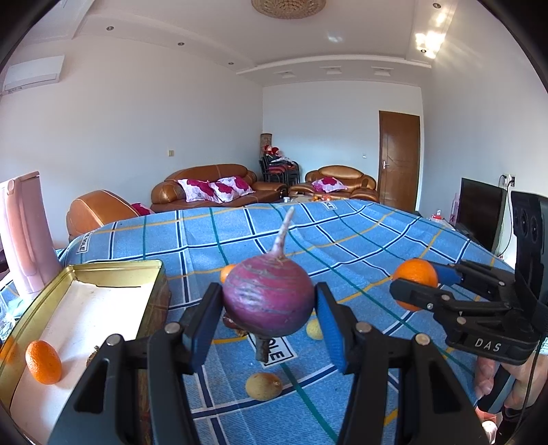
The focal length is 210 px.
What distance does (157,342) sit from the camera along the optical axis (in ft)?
0.210

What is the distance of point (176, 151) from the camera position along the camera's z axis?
263.3cm

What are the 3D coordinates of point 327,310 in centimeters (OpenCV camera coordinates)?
(2.9, 3.6, 9.2)

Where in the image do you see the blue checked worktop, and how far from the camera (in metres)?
(359, 246), 0.416 metres

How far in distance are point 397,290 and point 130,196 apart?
9.041 feet

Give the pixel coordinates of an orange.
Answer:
(43, 361)

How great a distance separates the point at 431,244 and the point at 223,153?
3640mm

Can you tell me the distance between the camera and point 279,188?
3.532 metres

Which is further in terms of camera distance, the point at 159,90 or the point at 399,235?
the point at 159,90

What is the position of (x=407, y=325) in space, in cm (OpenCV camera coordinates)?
(17.2, 11.2, 19.7)

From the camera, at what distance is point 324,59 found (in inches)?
100.58

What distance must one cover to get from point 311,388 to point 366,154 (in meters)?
4.370

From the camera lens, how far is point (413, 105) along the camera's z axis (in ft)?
9.356

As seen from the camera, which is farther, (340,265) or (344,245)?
(344,245)

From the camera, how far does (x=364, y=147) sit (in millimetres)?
3615

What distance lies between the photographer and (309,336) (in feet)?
0.650

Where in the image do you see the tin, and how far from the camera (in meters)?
(113, 270), 0.252 meters

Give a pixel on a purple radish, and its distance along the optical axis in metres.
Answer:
[269,301], 0.095 metres

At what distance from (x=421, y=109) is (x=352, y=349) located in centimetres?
483.7

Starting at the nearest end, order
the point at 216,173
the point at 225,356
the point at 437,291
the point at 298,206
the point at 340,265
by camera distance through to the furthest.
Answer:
the point at 437,291 < the point at 225,356 < the point at 340,265 < the point at 298,206 < the point at 216,173

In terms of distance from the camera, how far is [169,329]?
0.073m
